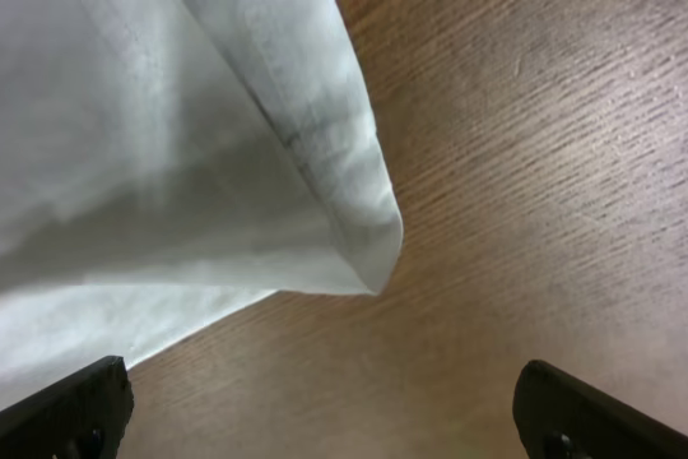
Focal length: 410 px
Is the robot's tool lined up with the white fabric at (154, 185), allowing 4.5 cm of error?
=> No
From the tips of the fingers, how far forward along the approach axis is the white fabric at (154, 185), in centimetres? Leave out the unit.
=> 4
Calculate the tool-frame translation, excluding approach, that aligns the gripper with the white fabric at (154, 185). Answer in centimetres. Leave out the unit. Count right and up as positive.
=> -5, 3
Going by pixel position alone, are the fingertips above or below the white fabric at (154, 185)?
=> Below
